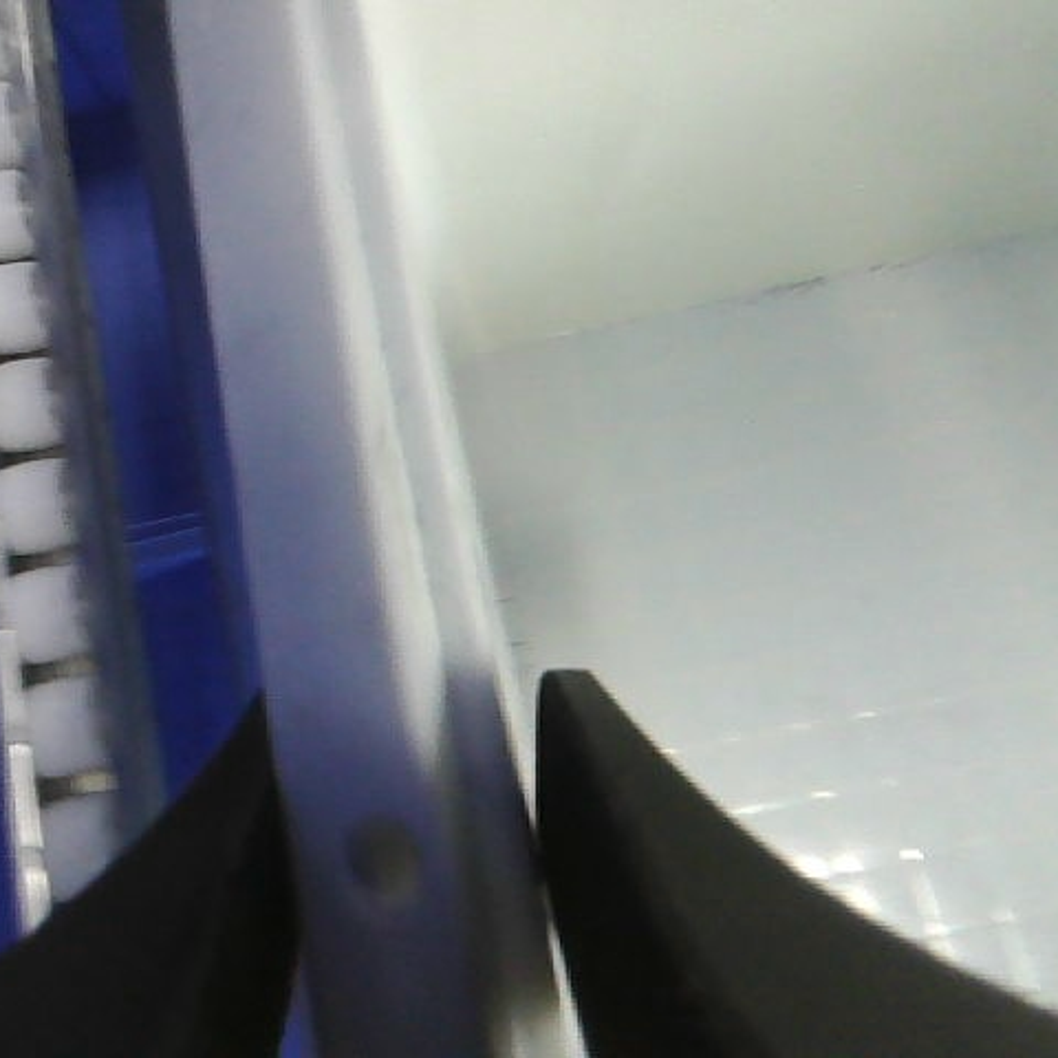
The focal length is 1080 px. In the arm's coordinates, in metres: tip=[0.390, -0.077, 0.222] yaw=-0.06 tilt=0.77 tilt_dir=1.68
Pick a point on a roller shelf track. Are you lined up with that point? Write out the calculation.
Roller shelf track: at (80, 770)
Where the gripper would land if lowered vertically: (416, 754)
Offset right in the picture ≈ -0.124 m
Offset up in the picture ≈ 0.022 m
Picture right, in the arm's axes = (cos(yaw), sin(yaw)) = (cos(-0.06), sin(-0.06)) = (0.998, -0.060)
Picture up, in the arm's axes = (-sin(yaw), cos(yaw)) = (0.060, 0.998)
Move = offset right * picture right + offset up * picture up = -0.124 * (0.998, -0.060) + 0.022 * (0.060, 0.998) = (-0.122, 0.029) m
New position = tip + move = (0.390, -0.077) + (-0.122, 0.029) = (0.268, -0.048) m
Length of the move = sqrt((-0.122)^2 + 0.029^2) = 0.125 m
Lined up (within 0.02 m)? 0.125 >= 0.02, so no
